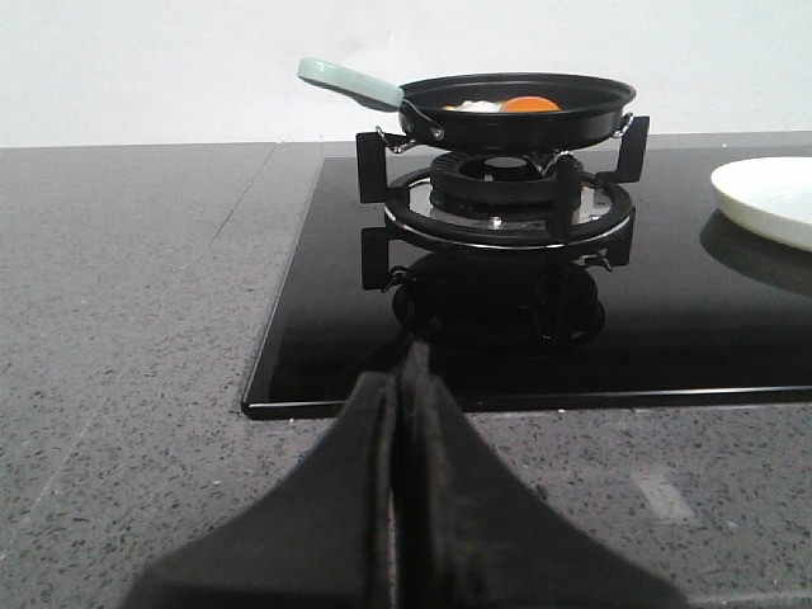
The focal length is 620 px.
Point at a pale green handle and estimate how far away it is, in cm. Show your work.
Pixel: (349, 83)
Edge pixels: (298, 66), (401, 103)
Span in the image = sqrt((401 - 298)^2 + (103 - 66)^2) = 109 px
Physical span: about 6.4 cm
Depth = focal length * physical span / span in the image = 620 * 6.4 / 109 = 36.4 cm
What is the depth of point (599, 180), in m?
0.484
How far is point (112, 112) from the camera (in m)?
0.691
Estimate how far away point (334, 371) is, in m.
0.271
